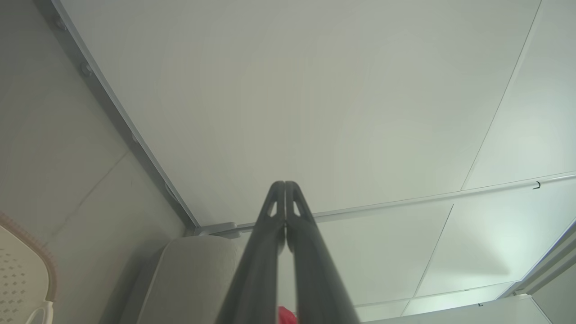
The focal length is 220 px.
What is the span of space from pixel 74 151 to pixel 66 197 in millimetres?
113

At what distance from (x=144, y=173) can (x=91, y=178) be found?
205 mm

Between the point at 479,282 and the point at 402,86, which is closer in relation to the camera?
the point at 402,86

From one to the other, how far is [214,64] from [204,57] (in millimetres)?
27

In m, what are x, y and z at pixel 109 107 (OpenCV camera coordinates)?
(-0.530, -0.146, 0.640)

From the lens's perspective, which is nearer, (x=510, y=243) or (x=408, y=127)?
(x=408, y=127)

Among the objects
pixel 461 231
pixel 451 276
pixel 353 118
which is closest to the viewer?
pixel 353 118

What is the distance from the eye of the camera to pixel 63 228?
0.46m

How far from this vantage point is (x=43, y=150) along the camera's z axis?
1.452ft

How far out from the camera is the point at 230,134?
2.272 feet

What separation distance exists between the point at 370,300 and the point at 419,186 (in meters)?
1.17

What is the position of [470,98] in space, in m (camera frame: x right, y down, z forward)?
(0.535, -0.168, 0.626)

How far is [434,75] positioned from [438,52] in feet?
0.20

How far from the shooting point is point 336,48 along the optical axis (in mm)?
535

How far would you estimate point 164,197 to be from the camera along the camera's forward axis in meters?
0.85

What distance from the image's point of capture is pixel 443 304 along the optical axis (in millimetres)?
1414

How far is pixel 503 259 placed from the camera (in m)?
1.20

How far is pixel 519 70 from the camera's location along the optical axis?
573mm

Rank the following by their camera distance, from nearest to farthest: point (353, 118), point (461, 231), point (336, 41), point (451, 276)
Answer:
point (336, 41) < point (353, 118) < point (461, 231) < point (451, 276)

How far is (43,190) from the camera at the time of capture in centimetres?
43.1

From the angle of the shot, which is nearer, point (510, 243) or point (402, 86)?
point (402, 86)

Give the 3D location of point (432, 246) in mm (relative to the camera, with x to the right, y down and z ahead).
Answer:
(756, 470, 1126)

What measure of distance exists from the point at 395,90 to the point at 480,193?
0.63 meters
